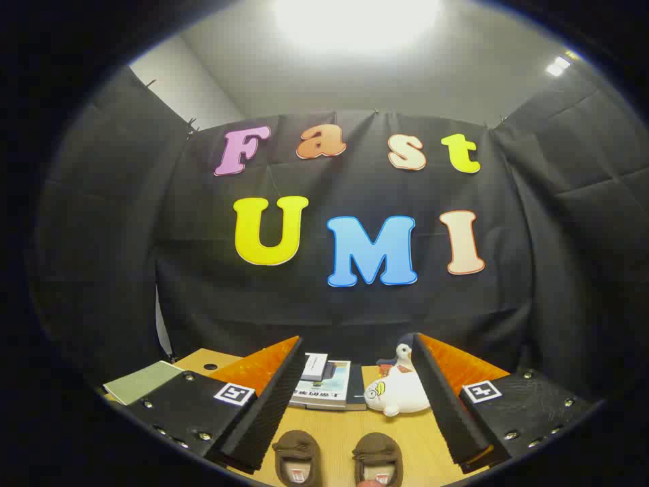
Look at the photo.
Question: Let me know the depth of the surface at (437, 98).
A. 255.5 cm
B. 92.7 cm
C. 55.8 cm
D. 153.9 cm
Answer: D

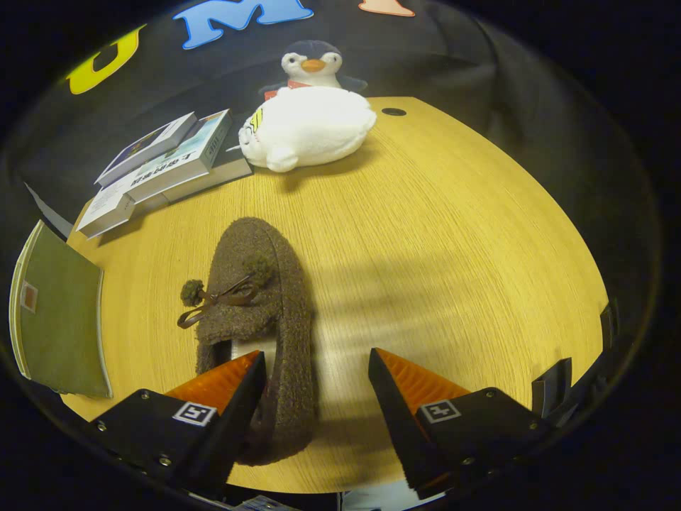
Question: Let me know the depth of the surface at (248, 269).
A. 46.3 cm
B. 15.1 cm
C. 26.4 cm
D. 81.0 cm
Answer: B

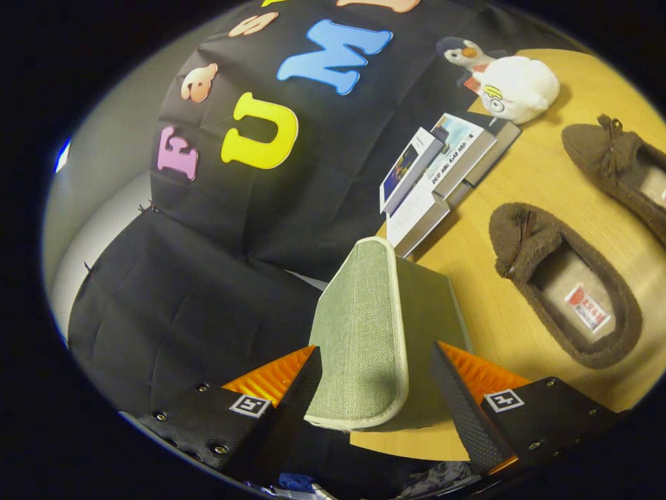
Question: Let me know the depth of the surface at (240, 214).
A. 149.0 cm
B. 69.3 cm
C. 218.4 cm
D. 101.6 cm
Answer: D

